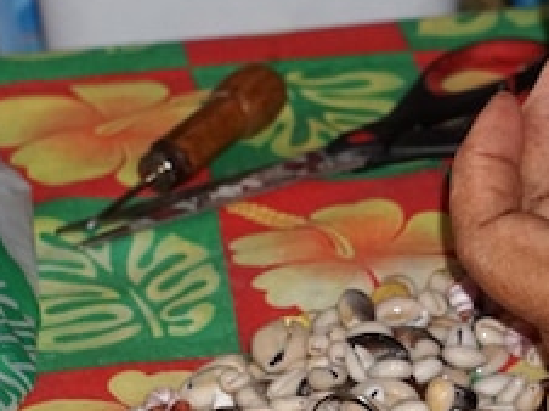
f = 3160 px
<question>Please tell me the depth of the wooden handled awl as seen from the camera. Use a full sentence.</question>
<answer>The wooden handled awl lies at roughly 1040 millimetres from the camera.</answer>
<question>What's the depth of the scissors in this frame? Use a full sentence.</question>
<answer>The camera sees the scissors at a depth of 1046 millimetres.</answer>
